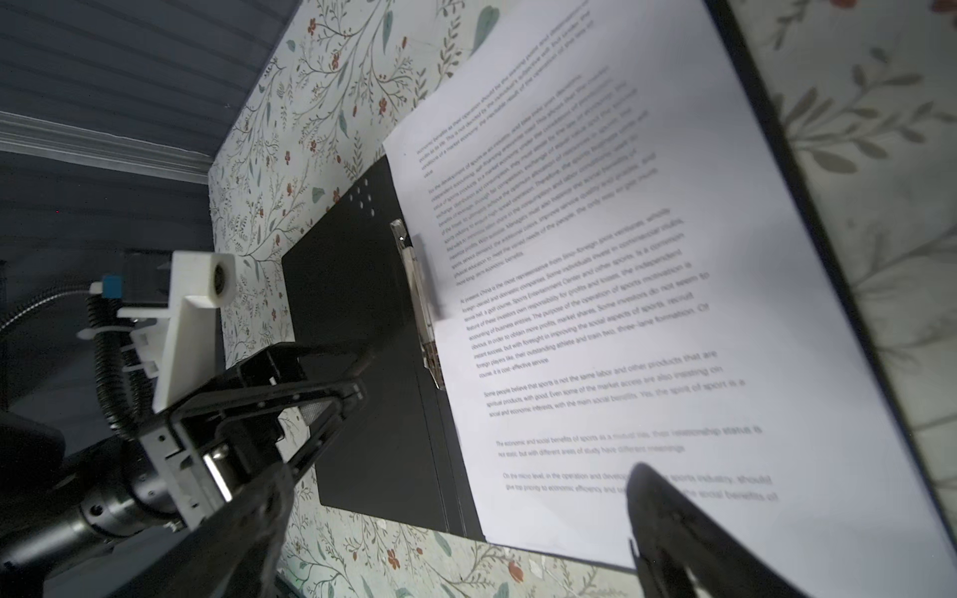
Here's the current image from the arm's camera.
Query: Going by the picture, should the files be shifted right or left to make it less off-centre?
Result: left
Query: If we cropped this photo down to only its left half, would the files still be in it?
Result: no
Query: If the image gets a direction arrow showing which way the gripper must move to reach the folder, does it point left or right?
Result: left
